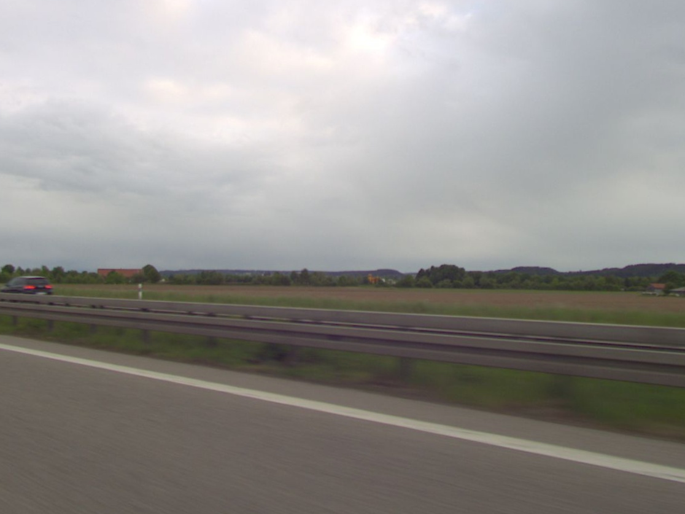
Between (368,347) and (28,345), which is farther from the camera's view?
(28,345)

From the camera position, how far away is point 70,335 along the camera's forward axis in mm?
13249

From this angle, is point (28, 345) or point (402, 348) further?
point (28, 345)

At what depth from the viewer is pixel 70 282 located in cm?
3235

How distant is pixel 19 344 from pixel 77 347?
1.50 metres

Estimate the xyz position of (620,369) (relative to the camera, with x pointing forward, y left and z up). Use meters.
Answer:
(6.05, -2.68, -1.06)

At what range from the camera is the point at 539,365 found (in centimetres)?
651

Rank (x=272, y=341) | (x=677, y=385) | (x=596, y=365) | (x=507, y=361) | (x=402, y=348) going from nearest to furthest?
(x=677, y=385) → (x=596, y=365) → (x=507, y=361) → (x=402, y=348) → (x=272, y=341)

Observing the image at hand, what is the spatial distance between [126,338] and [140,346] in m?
1.01

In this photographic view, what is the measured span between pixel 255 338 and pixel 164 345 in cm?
325

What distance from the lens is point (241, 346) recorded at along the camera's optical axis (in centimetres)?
1090

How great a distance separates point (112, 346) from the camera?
11660mm

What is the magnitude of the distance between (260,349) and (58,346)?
4.39m

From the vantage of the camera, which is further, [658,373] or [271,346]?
[271,346]

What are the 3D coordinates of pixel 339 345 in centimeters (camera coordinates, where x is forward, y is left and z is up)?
(811, 5, -113)

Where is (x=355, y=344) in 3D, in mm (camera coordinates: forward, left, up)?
(8041, -162, -1115)

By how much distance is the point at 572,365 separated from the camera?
6348 mm

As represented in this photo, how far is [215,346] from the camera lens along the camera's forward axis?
11079 mm

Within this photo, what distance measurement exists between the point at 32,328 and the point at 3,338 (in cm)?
162

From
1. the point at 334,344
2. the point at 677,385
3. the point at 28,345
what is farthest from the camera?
the point at 28,345

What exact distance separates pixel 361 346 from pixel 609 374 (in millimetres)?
2964

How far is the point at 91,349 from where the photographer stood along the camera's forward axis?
11530 mm

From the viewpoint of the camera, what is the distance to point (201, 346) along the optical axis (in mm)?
11339
